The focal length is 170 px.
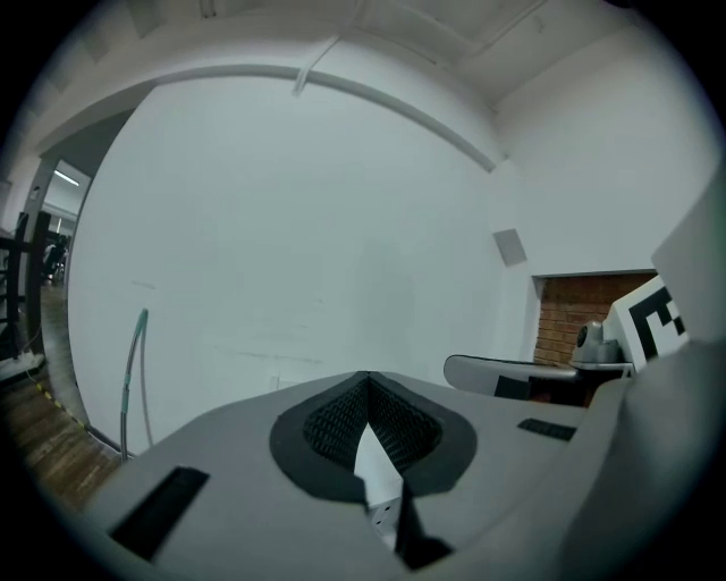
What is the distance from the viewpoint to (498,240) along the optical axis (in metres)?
0.811

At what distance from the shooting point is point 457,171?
729mm

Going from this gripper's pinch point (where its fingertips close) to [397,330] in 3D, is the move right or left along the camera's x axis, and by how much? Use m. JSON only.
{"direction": "right", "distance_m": 0.112}

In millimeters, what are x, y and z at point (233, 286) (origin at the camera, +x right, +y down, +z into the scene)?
(-390, -6, 437)

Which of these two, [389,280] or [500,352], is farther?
[500,352]

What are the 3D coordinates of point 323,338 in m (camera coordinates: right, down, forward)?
(-0.128, 0.160, 0.522)

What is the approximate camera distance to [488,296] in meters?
0.775

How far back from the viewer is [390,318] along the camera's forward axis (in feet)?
1.950

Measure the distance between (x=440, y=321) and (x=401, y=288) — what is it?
0.774 feet

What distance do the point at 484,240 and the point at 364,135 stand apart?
76.1cm

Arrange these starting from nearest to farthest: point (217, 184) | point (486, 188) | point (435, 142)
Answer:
point (217, 184) → point (435, 142) → point (486, 188)

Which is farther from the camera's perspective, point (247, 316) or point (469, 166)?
point (469, 166)

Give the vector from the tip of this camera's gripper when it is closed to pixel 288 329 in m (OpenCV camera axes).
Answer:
(-0.238, 0.072, 0.379)

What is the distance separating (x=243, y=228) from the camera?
0.444 m

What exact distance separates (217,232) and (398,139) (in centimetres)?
80.7

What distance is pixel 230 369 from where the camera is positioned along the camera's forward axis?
0.426m

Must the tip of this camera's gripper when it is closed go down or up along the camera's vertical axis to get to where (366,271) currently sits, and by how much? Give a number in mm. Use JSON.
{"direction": "up", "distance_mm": 109}

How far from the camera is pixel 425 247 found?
645 millimetres

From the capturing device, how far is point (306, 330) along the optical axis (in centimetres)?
50.6

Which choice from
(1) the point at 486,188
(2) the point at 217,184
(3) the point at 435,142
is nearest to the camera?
(2) the point at 217,184

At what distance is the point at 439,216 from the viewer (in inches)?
26.43

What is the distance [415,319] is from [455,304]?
21.8 centimetres

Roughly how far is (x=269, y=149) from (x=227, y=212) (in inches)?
10.68

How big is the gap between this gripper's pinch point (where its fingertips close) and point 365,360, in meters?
0.494

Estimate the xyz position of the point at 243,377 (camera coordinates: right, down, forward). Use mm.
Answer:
(-381, 280, 438)

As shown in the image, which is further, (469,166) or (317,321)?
(469,166)

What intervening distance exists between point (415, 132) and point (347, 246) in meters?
0.708
